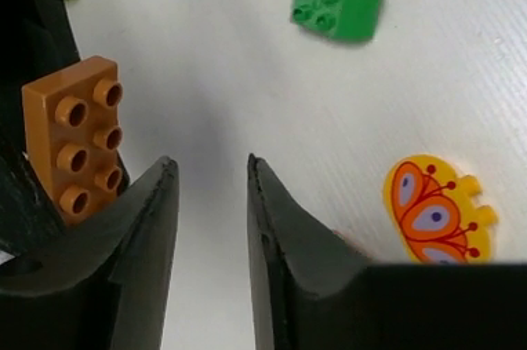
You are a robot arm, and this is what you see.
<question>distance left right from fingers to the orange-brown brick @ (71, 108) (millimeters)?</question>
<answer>left by 41 mm</answer>
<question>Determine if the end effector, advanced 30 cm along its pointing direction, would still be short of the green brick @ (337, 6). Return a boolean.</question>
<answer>false</answer>
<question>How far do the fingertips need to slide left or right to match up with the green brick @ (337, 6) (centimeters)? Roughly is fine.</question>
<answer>right by 6 cm</answer>
